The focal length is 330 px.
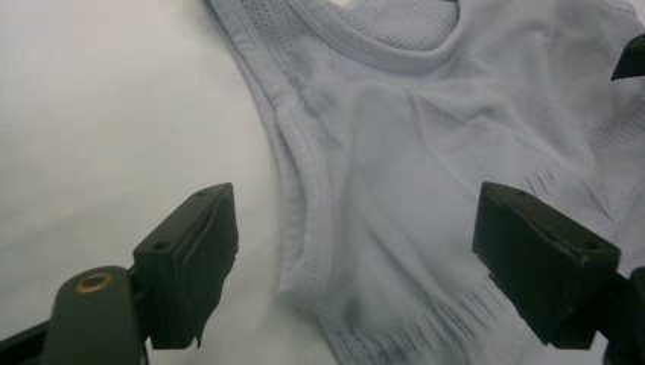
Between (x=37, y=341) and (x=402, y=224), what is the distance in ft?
0.43

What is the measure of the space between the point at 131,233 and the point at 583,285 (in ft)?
0.48

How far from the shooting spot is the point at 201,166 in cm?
15.5

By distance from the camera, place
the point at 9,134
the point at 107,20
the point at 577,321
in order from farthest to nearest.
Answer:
the point at 107,20
the point at 9,134
the point at 577,321

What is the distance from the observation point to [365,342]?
0.452ft

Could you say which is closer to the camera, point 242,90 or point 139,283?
point 139,283

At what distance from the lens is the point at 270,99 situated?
18.0cm

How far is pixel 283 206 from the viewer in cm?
15.7

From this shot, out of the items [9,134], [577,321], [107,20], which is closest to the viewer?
[577,321]

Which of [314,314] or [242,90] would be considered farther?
[242,90]

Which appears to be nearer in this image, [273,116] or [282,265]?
[282,265]

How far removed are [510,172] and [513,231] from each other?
0.12m

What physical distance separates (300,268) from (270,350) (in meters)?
0.03

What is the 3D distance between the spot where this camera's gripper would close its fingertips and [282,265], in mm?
51

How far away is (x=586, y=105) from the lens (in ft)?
0.79

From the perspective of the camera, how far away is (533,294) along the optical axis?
7.2 centimetres

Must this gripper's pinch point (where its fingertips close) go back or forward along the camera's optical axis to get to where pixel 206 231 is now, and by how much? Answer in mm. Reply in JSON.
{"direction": "back", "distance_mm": 37}

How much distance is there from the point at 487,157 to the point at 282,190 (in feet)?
0.38

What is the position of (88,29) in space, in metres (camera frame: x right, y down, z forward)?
(-0.121, -0.079, 0.170)

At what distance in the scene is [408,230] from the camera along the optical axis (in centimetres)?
15.3

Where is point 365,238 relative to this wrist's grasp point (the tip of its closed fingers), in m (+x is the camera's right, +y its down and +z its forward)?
(0.010, 0.017, 0.033)

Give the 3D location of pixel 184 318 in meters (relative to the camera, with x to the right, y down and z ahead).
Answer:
(-0.028, 0.028, 0.067)

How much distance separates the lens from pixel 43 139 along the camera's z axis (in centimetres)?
14.1

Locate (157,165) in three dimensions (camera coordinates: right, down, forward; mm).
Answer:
(-75, -8, 150)

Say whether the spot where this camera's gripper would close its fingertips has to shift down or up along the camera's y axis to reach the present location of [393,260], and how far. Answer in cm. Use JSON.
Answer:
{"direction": "down", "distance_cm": 2.8}

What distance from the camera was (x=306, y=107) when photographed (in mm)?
177

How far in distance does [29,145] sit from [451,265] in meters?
0.19
